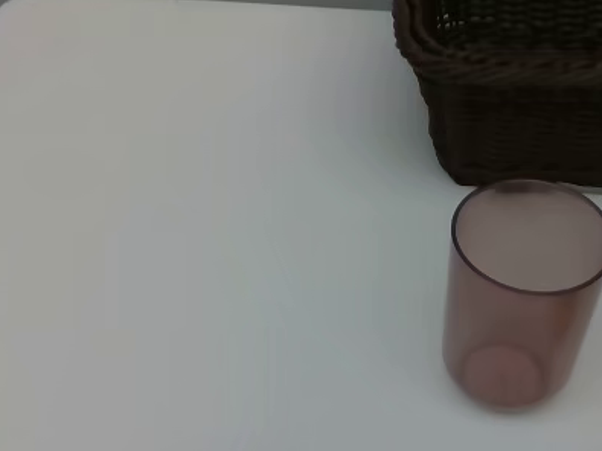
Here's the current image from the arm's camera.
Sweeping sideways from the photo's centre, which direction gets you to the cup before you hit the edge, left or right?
Right.
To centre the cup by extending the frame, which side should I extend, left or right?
Right.
